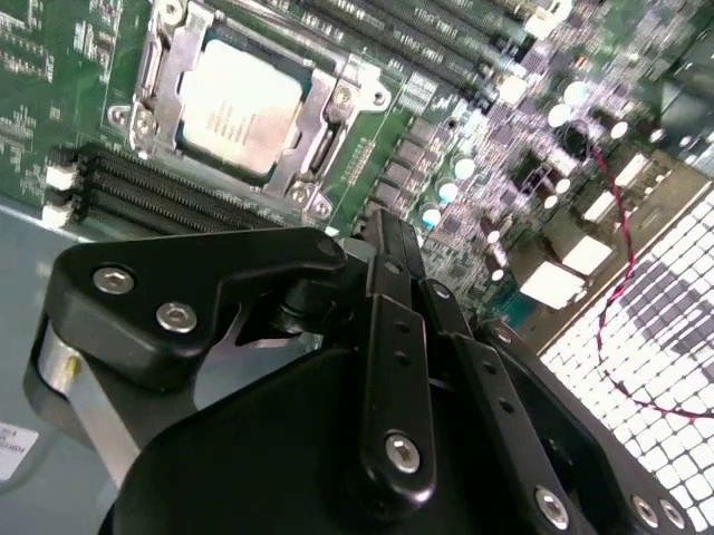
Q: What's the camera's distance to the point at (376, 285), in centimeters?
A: 11.0 centimeters.
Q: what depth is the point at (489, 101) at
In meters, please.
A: 0.164 meters.
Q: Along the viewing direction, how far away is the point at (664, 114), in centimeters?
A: 17.8 centimeters.
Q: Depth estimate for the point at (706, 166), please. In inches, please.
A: 6.3 inches.
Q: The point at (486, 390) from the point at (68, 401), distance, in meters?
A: 0.078 meters.
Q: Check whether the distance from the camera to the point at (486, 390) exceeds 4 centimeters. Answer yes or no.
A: Yes.
